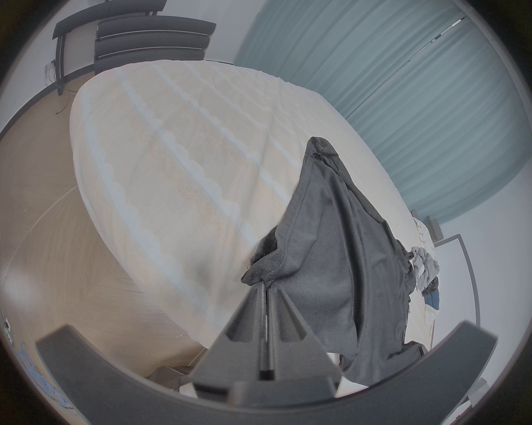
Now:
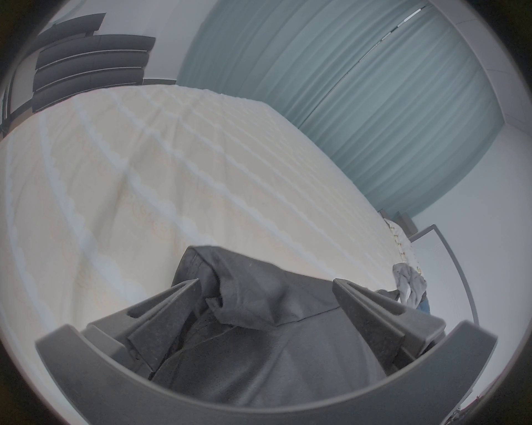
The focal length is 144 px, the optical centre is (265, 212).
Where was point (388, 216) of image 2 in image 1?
[418, 218]
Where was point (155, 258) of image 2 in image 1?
[294, 148]
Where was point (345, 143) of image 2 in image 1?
[387, 139]
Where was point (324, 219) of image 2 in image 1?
[362, 177]
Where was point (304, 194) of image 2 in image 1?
[350, 159]
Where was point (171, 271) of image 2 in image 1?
[301, 154]
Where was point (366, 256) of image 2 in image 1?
[390, 218]
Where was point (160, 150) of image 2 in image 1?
[280, 110]
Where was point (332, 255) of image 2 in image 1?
[366, 195]
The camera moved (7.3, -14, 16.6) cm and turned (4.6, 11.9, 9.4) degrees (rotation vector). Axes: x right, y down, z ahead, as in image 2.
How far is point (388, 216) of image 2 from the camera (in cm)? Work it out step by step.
Same point in image 1: (418, 218)
Lens distortion: too large to triangulate
Depth: about 138.2 cm
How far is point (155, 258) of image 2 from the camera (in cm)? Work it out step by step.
Same point in image 1: (294, 148)
Lens distortion: too large to triangulate
Depth: about 9.7 cm
